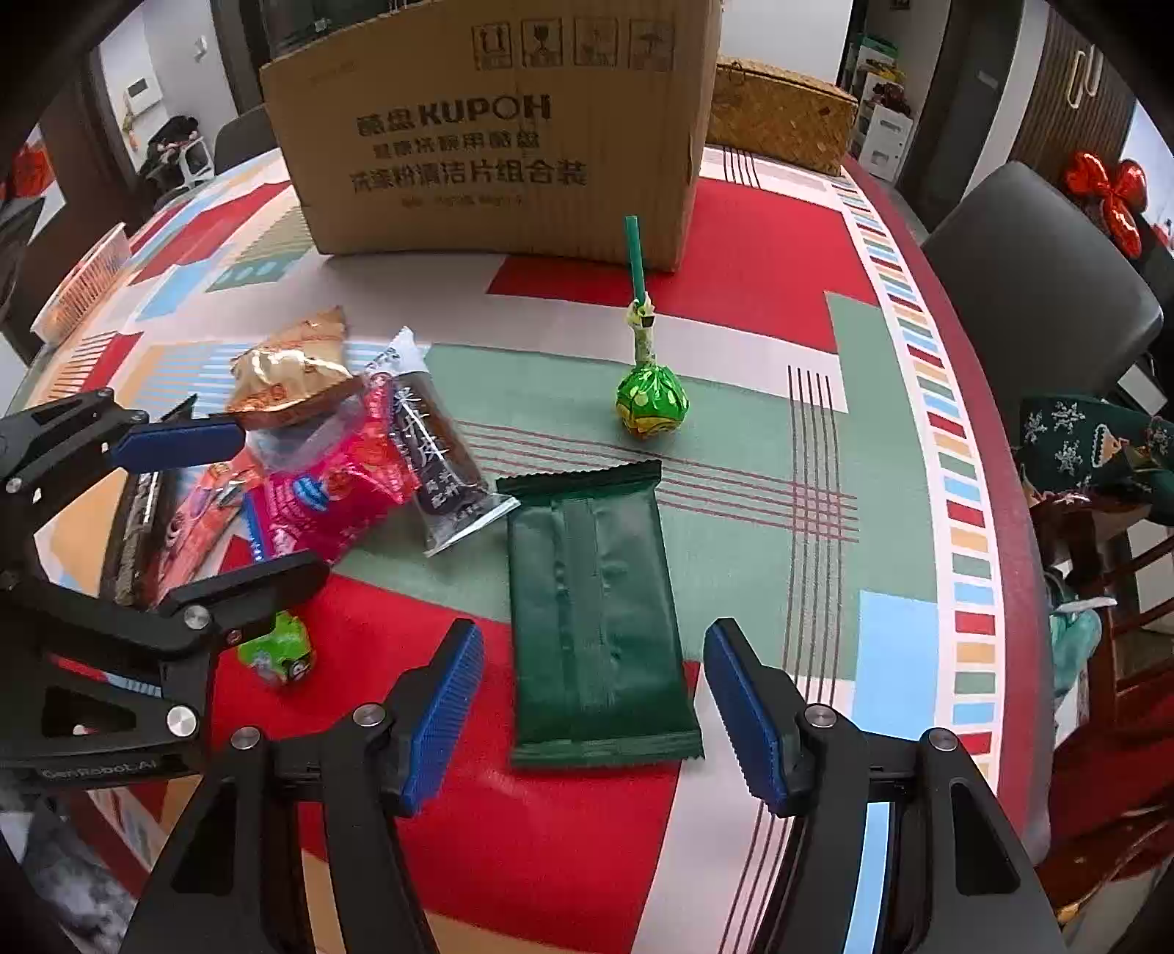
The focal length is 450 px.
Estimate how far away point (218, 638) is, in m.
0.076
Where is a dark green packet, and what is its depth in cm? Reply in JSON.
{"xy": [598, 616], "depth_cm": 12.5}
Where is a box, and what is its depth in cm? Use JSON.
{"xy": [498, 125], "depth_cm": 14.3}
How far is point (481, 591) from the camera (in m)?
0.138
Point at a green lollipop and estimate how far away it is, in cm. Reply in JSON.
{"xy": [649, 395], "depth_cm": 14.5}
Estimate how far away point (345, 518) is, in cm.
13.1
